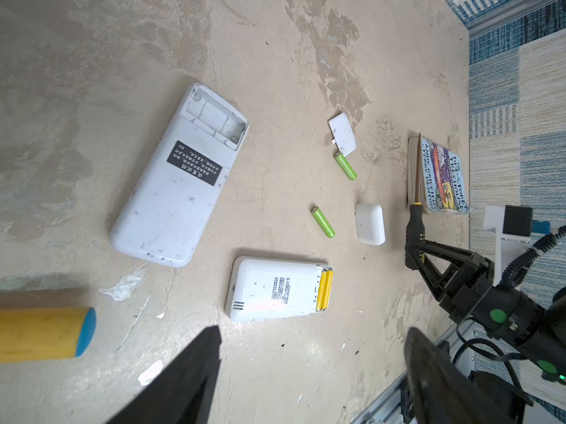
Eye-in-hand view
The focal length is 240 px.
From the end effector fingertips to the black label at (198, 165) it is 0.150 m.
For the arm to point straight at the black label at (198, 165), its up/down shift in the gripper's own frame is 0.030 m up.
